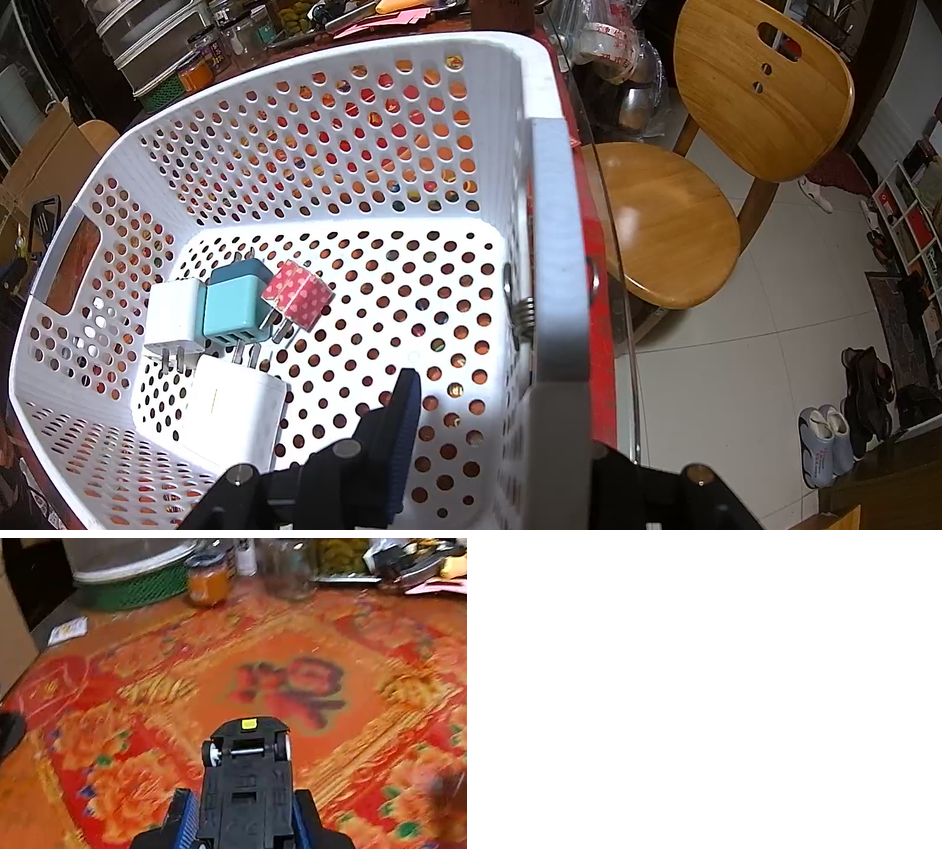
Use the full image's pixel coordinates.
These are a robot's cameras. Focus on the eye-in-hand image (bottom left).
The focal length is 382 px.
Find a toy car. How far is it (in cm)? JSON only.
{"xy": [247, 807], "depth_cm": 10.8}
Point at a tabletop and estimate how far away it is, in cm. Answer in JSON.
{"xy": [129, 758], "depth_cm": 34.5}
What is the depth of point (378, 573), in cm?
55.6
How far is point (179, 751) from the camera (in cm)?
34.4
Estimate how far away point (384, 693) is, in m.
0.38
